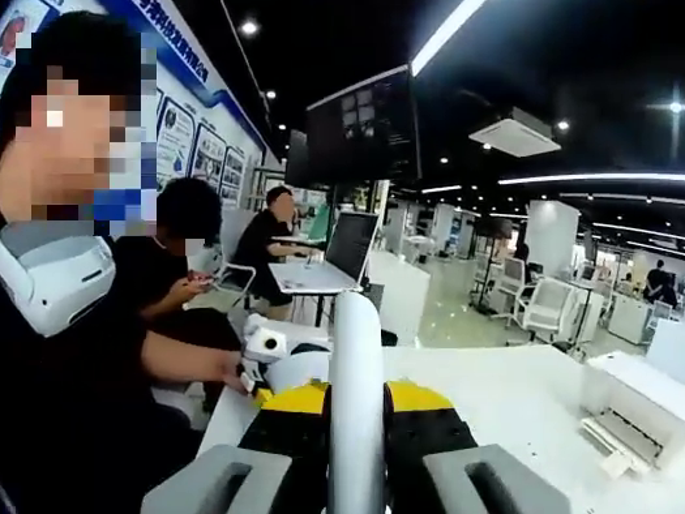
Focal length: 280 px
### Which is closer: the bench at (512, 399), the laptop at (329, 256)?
the bench

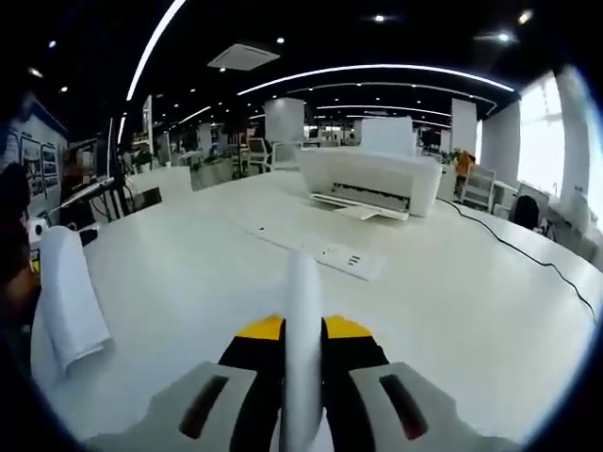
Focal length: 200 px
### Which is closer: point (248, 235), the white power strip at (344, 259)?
the white power strip at (344, 259)

